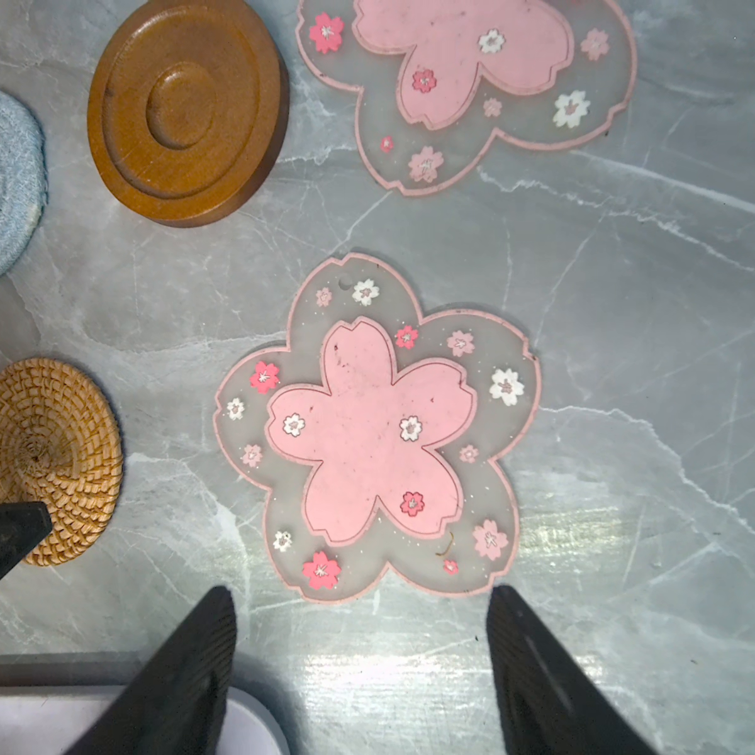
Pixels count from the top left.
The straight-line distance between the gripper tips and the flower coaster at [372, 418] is 11.0cm.
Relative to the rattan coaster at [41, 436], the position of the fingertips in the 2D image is lower.
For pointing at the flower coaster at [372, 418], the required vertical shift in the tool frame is down.
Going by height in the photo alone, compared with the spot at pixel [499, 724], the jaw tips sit higher.
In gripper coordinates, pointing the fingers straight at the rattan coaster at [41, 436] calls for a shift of 18.2cm to the left and 5.0cm down.
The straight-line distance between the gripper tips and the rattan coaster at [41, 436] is 23.1cm.
